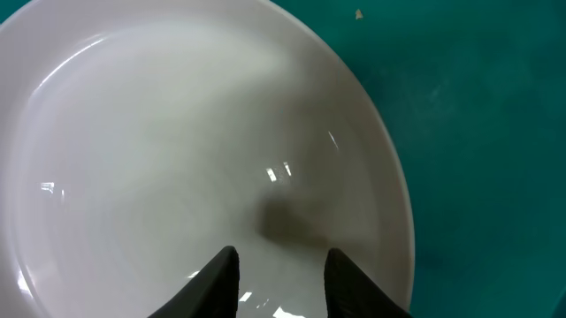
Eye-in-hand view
Compared with the jaws, the plate @ (195, 140) is off to the left.
To point straight at the plate @ (195, 140), the robot's hand shifts in its camera picture up.
